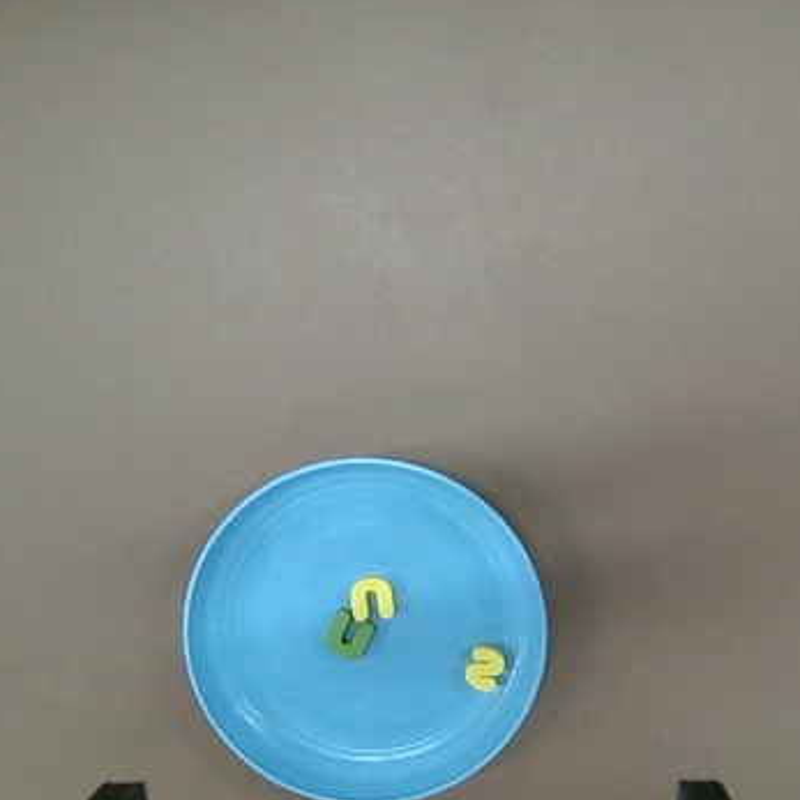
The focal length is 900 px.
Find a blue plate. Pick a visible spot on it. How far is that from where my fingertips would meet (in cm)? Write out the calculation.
Where the fingertips would meet: at (416, 799), depth ≈ 16.4 cm
Blue plate: at (386, 727), depth ≈ 51.5 cm
Ahead = object depth − fingertip depth = 51.5 − 16.4 = 35.1 cm
Right of the fingertips ≈ -4.0 cm
Down from the fingertips ≈ 9.1 cm
Distance = √(ahead² + right² + down²) = √(35.1² + (-4.0)² + 9.1²) = 36.5 cm
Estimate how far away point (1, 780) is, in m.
0.518
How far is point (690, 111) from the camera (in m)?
0.476
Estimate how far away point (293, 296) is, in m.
0.484
